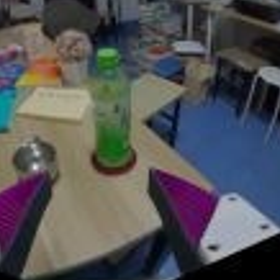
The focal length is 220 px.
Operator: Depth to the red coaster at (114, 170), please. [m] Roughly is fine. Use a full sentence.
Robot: The distance between the lens and the red coaster at (114, 170) is 0.41 metres.
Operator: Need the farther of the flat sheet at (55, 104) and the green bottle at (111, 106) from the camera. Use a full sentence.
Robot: Out of the flat sheet at (55, 104) and the green bottle at (111, 106), the one further from the camera is the flat sheet.
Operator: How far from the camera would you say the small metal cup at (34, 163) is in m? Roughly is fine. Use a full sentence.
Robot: The distance from the camera to the small metal cup at (34, 163) is 0.36 metres.
